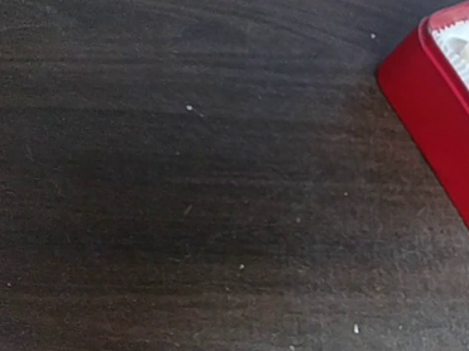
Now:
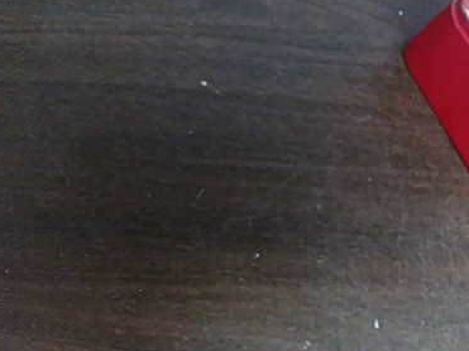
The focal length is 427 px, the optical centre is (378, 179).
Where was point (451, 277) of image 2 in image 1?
[427, 284]
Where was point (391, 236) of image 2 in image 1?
[367, 247]
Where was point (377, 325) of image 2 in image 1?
[356, 330]
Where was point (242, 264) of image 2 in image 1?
[227, 274]
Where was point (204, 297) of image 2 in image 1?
[193, 306]
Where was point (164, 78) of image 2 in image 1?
[153, 104]
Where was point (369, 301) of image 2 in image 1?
[348, 307]
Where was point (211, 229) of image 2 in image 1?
[199, 242]
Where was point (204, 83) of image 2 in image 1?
[189, 108]
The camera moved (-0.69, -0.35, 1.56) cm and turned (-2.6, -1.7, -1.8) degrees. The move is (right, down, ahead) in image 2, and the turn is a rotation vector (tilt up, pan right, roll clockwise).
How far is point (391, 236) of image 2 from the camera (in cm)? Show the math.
In image 1: (367, 247)
Lens distortion: small
Without the rotation = (367, 247) rotated by (2.6, 1.7, 1.8) degrees = (378, 227)
Parallax in x = 378 - 391 = -13 px
Pixels from centre = 378 - 378 = 0 px
Depth = (focal length * move right - pixels from centre * move ahead) / parallax = (427 * (-0.69) - 0 * 1.56) / (-13) = (-294.63 - 0) / (-13) = -294.63 / (-13) = 22.7 cm
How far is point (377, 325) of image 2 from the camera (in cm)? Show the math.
In image 1: (356, 330)
Lens distortion: too large to triangulate
Estimated depth ~ 21.4 cm
